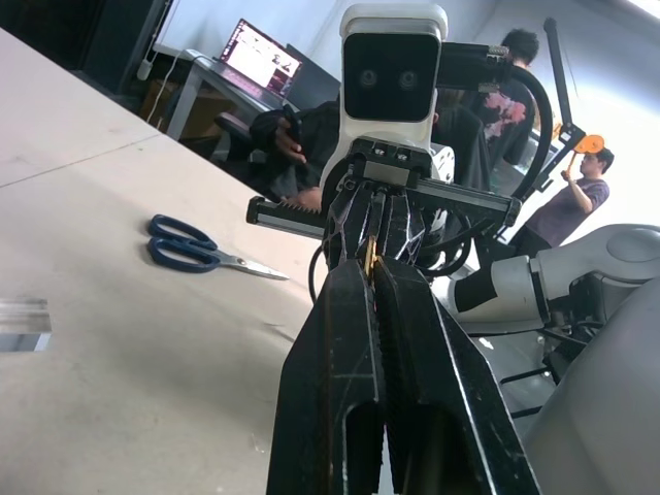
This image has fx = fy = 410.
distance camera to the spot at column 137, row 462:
0.23 m.
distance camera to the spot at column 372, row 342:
0.06 m.
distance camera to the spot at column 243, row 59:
1.63 m.
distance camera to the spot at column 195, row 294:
0.38 m.
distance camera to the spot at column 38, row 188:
0.37 m.
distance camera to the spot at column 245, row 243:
0.51 m.
